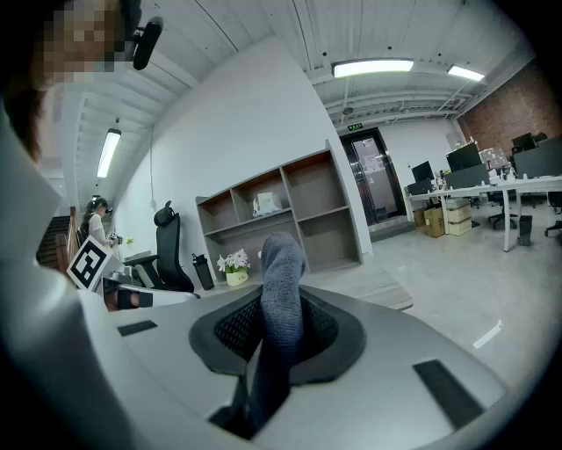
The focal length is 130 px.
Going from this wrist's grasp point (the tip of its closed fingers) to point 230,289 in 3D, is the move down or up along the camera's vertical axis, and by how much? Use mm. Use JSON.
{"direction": "down", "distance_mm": 326}

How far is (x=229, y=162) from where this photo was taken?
33.64 inches

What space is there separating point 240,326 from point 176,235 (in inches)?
43.52

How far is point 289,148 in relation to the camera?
2.384 feet

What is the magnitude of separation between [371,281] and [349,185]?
480 millimetres

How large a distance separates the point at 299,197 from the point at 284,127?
454 millimetres

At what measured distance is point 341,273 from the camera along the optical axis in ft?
1.734

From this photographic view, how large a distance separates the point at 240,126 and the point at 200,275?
1035 mm

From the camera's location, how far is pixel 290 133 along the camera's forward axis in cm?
71.6

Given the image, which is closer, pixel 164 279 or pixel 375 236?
pixel 164 279

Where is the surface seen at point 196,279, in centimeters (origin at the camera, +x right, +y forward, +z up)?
(-80.4, 107.2, -54.8)

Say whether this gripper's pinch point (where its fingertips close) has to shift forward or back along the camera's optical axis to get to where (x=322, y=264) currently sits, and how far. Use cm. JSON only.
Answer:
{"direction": "forward", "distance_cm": 58.5}

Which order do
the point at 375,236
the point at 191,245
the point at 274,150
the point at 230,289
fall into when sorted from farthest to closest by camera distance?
the point at 375,236 → the point at 191,245 → the point at 274,150 → the point at 230,289

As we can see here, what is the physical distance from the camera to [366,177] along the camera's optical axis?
2823mm

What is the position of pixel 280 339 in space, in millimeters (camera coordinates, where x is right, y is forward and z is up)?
(-1, 70, -77)

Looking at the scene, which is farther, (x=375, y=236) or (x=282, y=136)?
(x=375, y=236)

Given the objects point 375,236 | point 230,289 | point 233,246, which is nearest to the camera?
point 230,289

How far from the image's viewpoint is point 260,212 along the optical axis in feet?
2.162

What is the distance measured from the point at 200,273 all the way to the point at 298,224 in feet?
2.126

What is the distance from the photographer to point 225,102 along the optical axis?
83.6 cm

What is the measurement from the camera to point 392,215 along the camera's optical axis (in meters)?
2.716

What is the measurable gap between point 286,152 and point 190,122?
3.582ft

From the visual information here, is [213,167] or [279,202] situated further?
[213,167]

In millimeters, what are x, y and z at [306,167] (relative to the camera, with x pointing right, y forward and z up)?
(138, 707, 300)

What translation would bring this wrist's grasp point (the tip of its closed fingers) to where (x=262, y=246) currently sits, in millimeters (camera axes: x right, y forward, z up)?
(-116, 724, -109)

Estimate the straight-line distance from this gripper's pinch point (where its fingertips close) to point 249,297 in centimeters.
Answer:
2.8

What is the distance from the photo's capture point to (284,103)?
70.6 cm
